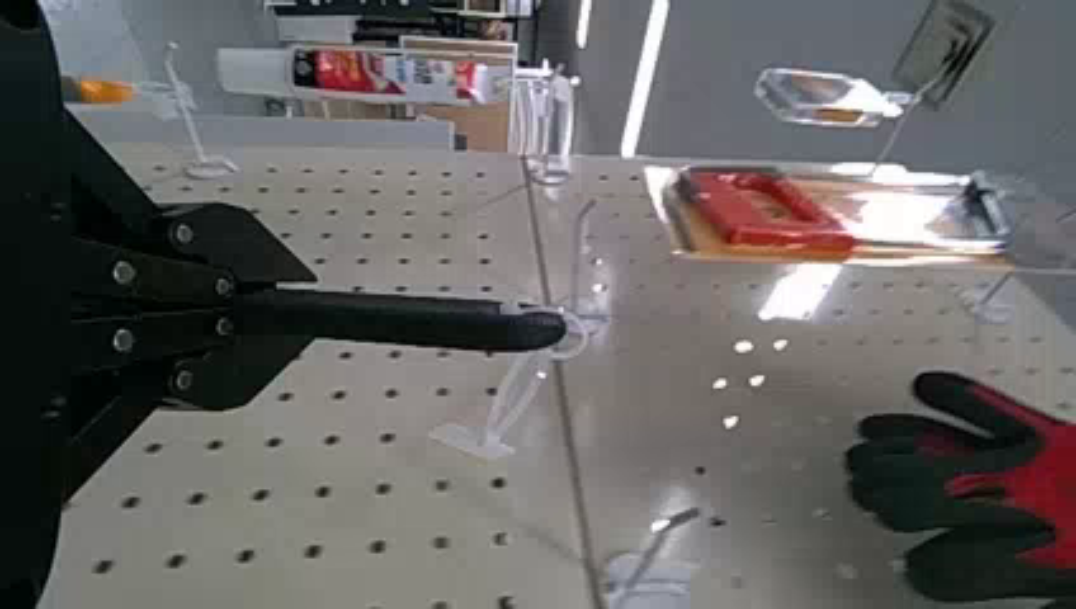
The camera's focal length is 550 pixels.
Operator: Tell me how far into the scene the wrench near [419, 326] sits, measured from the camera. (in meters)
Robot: 0.112 m.
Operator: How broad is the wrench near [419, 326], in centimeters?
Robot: 1.0 cm.
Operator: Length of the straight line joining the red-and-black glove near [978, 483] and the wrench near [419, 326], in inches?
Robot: 9.2 in.
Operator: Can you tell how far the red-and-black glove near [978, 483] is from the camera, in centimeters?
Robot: 21.6 cm.
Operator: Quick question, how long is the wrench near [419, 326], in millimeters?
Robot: 70 mm.
